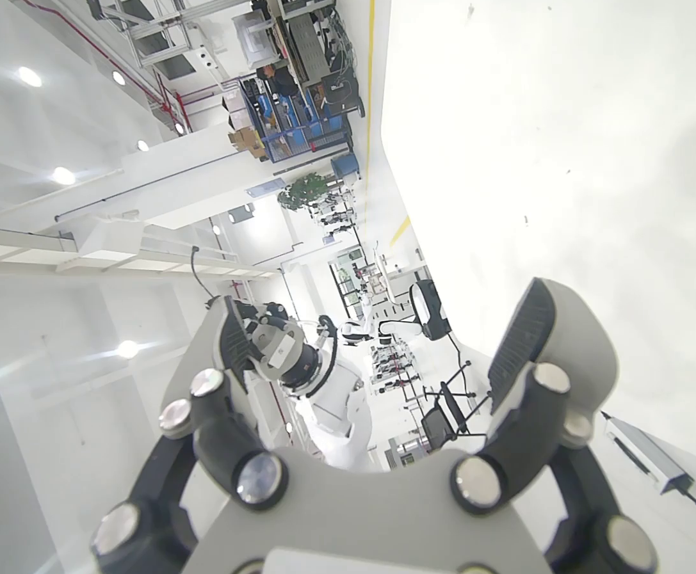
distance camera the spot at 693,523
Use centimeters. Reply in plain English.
The camera is separated from the spot at 693,523 by 97cm.
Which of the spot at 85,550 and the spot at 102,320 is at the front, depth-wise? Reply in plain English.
From the camera's viewpoint, the closer of the spot at 85,550 and the spot at 102,320 is the spot at 85,550.
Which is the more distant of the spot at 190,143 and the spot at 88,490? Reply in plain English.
Of the spot at 190,143 and the spot at 88,490, the one sitting further away is the spot at 190,143.
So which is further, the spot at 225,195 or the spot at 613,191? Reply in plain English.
Seen from the camera, of the spot at 225,195 and the spot at 613,191 the further one is the spot at 225,195.
